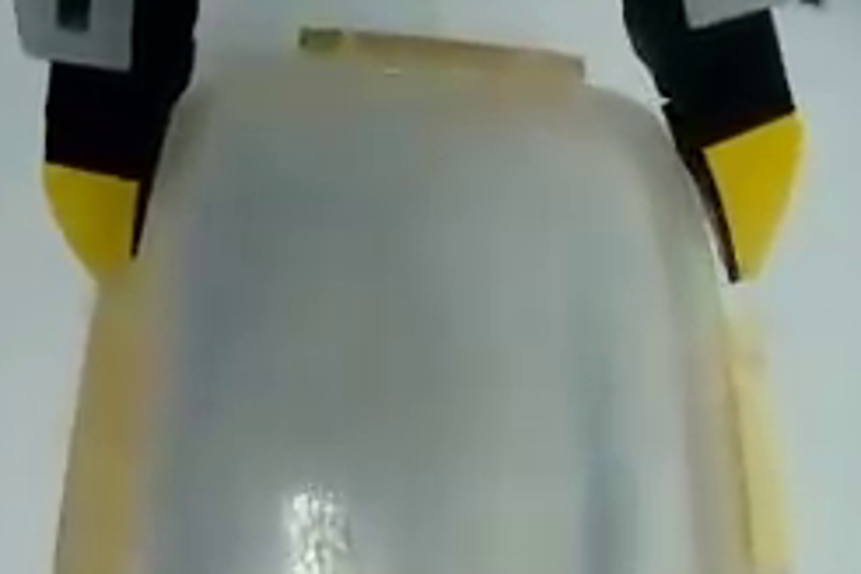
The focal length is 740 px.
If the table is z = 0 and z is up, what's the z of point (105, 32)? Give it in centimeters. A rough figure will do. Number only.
9
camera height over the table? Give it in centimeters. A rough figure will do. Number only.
18
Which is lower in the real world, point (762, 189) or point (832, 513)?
point (832, 513)
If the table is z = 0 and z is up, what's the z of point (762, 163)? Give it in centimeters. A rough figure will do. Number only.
9
